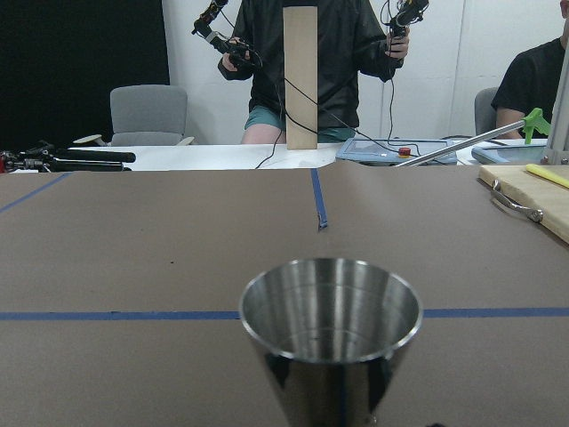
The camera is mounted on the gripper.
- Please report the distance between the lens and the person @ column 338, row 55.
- 59.4 inches
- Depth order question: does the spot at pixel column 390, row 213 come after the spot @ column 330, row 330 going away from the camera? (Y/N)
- Y
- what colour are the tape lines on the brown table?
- The tape lines are blue.
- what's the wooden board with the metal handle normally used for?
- cutting or serving food
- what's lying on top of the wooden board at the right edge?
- a long yellow object
